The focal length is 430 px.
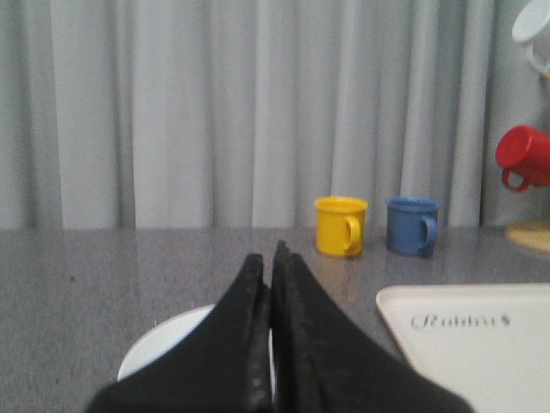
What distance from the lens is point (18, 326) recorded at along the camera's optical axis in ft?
1.386

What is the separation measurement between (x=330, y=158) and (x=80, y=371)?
1.708 feet

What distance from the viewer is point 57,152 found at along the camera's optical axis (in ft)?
2.363

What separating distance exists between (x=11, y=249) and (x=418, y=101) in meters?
0.680

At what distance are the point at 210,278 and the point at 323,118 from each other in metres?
0.352

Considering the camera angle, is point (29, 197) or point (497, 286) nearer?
point (497, 286)

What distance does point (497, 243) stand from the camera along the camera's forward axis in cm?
67.9

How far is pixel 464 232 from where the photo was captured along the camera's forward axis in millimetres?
737

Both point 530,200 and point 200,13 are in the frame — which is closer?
point 200,13

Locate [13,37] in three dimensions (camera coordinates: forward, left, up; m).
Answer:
(0.678, 0.412, 0.266)

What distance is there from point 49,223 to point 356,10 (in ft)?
2.052

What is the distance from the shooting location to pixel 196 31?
680mm

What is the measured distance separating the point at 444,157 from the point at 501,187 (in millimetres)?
112

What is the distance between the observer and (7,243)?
26.65 inches

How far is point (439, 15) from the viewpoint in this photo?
28.06 inches

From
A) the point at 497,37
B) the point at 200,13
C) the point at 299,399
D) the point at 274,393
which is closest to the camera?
the point at 299,399

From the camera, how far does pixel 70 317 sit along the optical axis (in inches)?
17.33

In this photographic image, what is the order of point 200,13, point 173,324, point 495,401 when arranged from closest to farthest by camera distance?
1. point 495,401
2. point 173,324
3. point 200,13

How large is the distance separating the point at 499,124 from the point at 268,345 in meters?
0.784

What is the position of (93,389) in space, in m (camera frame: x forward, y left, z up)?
(0.332, 0.135, -0.136)

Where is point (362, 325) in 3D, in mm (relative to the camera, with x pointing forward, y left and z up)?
(424, -84, -113)

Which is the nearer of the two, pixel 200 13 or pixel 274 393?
pixel 274 393

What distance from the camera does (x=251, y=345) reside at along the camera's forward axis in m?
0.077
